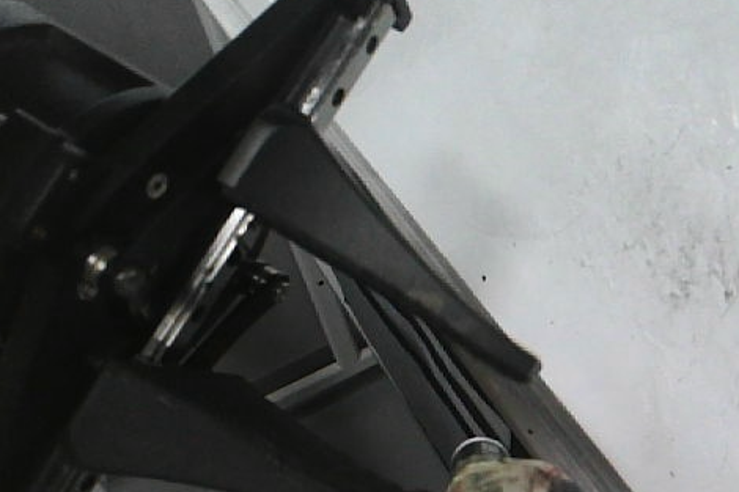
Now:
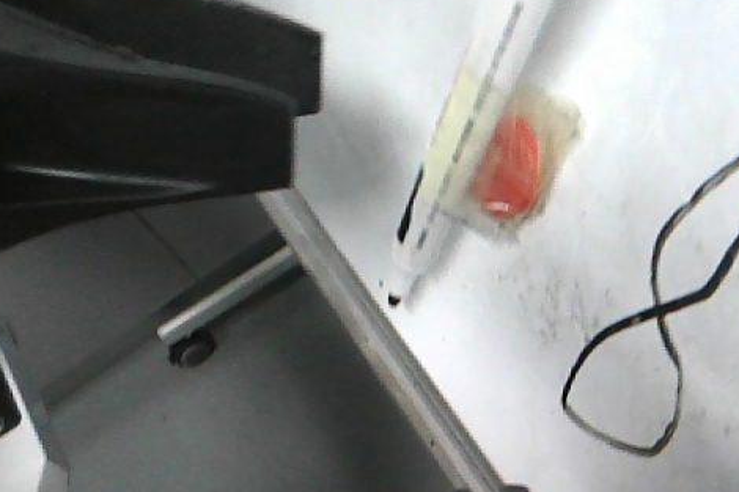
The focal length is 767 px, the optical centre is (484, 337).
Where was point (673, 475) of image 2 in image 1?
out of view
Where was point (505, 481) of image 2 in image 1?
[616, 467]
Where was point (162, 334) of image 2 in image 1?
hidden
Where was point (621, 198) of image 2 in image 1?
out of view
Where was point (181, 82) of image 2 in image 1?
moved
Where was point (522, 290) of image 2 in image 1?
[652, 255]
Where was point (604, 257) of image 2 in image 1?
out of view
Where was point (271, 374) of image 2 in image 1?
out of view
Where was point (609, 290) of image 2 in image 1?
out of view
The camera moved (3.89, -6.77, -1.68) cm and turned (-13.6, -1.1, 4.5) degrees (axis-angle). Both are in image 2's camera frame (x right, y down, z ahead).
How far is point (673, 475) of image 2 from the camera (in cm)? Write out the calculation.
In image 1: out of view, so can't triangulate
Depth ~ 20.7 cm
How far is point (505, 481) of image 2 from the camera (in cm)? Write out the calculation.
In image 1: (616, 467)
Lens distortion: small
With the camera's turn undone = (616, 467) rotated by (13.6, 1.1, -4.5) degrees = (632, 273)
Shift in y = 273 - 481 = -208 px
Pixels from centre = 273 - 337 = -64 px
Depth = (focal length * move down - pixels from centre * move ahead) / shift = (767 * (-6.77) - (-64) * (-1.68)) / (-208) = (-5192.59 - 107.52) / (-208) = -5300.11 / (-208) = 25.5 cm
